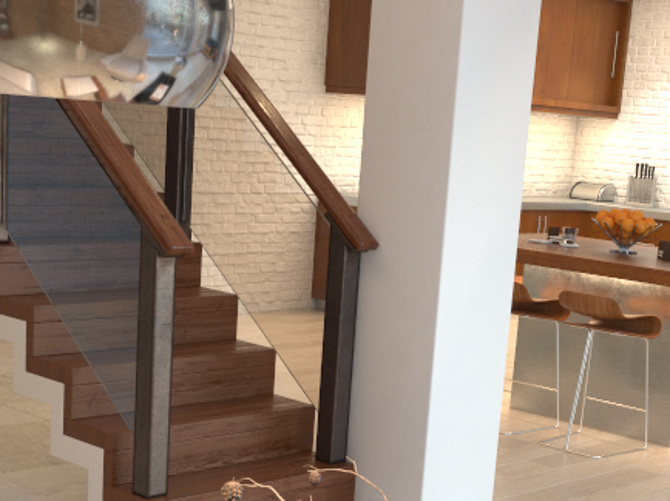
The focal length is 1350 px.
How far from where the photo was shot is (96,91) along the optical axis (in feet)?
4.49

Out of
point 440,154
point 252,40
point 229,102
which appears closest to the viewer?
point 440,154

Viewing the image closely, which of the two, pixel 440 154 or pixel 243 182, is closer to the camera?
pixel 440 154

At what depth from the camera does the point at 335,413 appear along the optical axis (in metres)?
5.23

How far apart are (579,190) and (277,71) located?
3.69 meters

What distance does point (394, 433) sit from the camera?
202 inches

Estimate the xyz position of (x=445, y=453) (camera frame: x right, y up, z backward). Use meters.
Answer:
(0.42, -0.78, -5.10)

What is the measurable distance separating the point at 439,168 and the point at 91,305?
1.34 m

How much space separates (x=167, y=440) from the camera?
4.64 meters

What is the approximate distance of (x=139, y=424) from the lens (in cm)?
462

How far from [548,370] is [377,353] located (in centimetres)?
222

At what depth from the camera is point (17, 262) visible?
5.26 m

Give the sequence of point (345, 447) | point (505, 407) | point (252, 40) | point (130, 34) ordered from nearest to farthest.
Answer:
point (130, 34), point (345, 447), point (505, 407), point (252, 40)

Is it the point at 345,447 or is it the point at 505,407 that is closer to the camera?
the point at 345,447

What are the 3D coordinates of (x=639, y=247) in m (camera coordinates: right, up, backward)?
(1.68, 0.01, -7.42)

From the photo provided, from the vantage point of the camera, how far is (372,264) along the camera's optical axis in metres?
5.19

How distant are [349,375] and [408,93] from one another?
1097 millimetres

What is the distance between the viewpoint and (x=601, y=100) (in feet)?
40.6

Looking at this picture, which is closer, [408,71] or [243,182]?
[408,71]

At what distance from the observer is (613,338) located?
6.87 m

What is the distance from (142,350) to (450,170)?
1.28m

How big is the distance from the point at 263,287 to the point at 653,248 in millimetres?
2752

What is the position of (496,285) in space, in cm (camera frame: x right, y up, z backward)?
(62, -14, -519)
